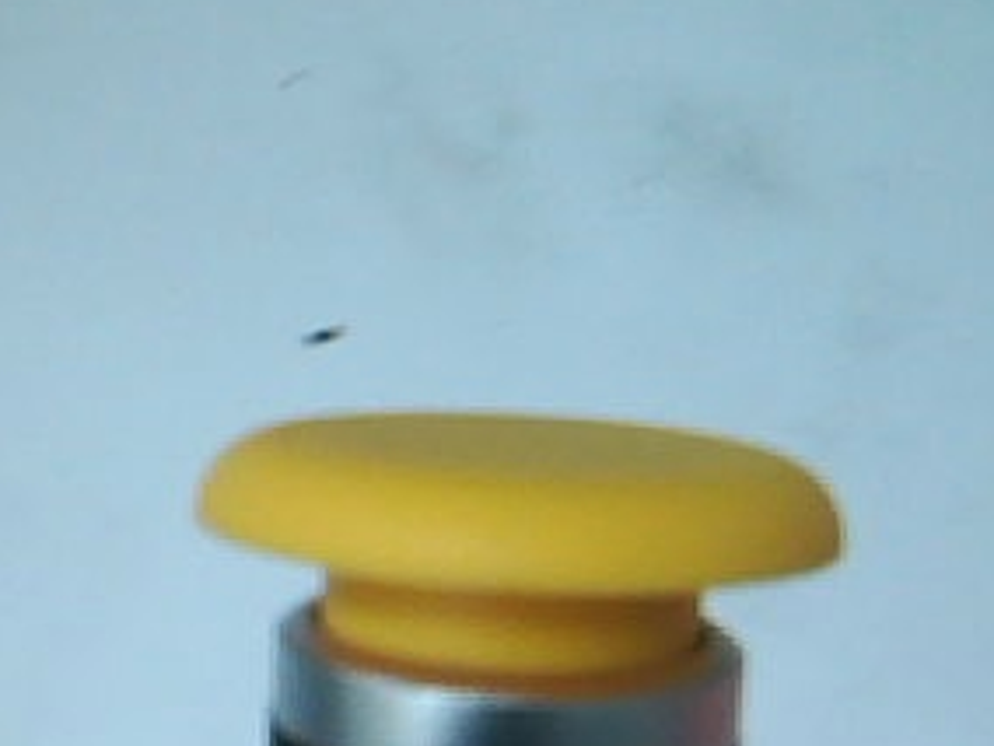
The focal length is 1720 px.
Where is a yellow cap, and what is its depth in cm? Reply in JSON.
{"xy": [498, 548], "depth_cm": 9.2}
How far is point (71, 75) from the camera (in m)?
0.38
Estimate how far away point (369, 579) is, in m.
0.10
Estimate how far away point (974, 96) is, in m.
0.34
